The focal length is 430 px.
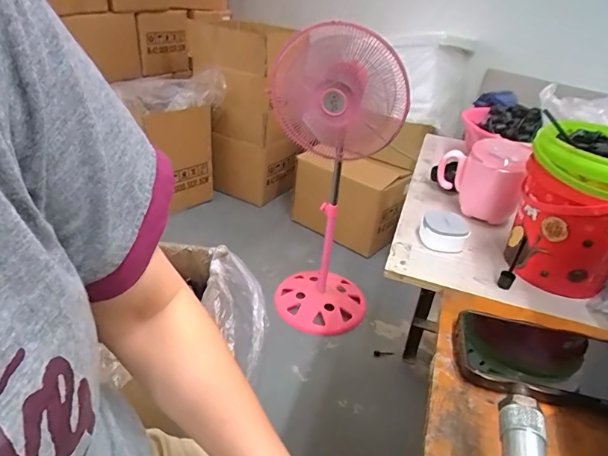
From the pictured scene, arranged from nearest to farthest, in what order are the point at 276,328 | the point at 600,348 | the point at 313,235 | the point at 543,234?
1. the point at 543,234
2. the point at 600,348
3. the point at 276,328
4. the point at 313,235

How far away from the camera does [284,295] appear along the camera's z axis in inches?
56.75

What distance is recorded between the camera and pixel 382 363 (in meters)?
1.241

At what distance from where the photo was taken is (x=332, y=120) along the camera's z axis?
1032 millimetres

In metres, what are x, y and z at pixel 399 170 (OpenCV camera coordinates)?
(0.365, -0.222, 1.648)

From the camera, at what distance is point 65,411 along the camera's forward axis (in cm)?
18.3

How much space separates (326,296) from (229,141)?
847 millimetres

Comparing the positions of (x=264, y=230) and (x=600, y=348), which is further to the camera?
(x=264, y=230)

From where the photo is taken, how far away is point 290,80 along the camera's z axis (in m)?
1.048

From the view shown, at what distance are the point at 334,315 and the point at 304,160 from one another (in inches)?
26.13

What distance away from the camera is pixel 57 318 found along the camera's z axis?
0.603 feet

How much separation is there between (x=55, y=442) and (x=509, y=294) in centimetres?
42.2

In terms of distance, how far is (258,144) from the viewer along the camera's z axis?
71.22 inches

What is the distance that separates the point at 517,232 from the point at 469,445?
258 millimetres

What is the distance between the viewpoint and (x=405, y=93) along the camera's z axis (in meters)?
0.973

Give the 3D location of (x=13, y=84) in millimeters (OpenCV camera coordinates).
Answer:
(-115, -57, 170)

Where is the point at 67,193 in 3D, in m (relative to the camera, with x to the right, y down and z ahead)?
(-0.115, -0.017, 0.210)

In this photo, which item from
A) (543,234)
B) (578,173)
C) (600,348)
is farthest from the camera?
(600,348)

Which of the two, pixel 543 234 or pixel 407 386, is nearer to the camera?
pixel 543 234

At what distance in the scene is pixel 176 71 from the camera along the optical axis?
226.7cm

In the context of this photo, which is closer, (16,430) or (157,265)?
(16,430)

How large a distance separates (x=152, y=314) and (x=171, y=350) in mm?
31

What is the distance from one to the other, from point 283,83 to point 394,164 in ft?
2.381
